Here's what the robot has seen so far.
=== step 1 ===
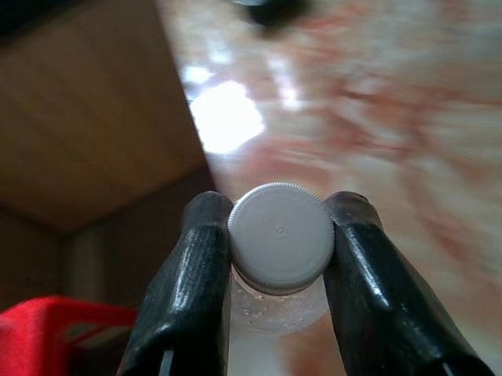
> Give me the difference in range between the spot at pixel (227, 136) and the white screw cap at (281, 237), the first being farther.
Roughly 0.245 m.
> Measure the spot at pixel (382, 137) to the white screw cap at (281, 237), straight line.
0.216 m or so.
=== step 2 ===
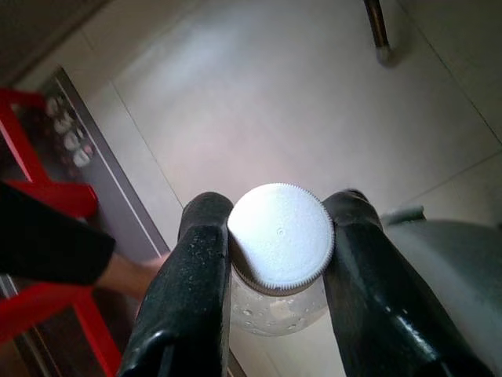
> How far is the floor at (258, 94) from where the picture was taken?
I'd estimate 0.684 m.
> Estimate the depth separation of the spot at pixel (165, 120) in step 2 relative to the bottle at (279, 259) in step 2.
Roughly 0.685 m farther from the camera.
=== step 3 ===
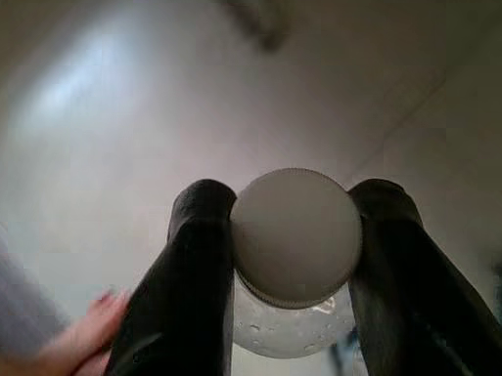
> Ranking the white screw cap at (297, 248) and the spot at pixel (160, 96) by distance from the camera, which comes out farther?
I'd go with the spot at pixel (160, 96).
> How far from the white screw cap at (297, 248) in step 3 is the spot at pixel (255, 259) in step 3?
Looks like 0.008 m.
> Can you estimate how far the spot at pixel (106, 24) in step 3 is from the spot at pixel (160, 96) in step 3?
I get 0.213 m.
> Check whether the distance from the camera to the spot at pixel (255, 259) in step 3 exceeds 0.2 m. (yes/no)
No.
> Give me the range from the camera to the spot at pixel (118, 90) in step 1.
It's roughly 0.945 m from the lens.
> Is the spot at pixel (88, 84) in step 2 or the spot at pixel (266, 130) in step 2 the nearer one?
The closer one is the spot at pixel (266, 130) in step 2.
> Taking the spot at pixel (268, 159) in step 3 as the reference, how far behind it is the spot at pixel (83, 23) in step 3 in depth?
0.154 m, approximately.
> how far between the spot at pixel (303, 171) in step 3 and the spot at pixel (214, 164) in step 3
The distance is about 0.626 m.
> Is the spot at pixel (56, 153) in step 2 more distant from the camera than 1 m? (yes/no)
No.
